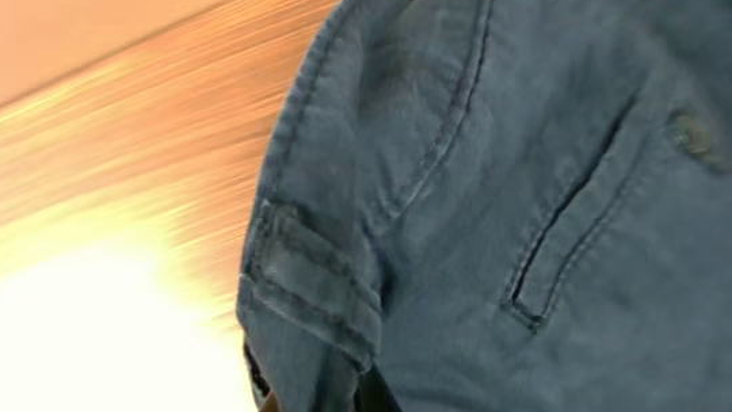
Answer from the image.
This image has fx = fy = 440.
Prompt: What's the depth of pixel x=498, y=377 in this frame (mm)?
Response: around 272 millimetres

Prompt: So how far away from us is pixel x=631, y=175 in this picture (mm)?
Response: around 282 millimetres

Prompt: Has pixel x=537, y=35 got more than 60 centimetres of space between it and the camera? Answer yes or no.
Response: no

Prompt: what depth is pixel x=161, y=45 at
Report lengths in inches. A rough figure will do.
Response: around 13 inches

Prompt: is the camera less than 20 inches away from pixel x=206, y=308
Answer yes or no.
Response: yes

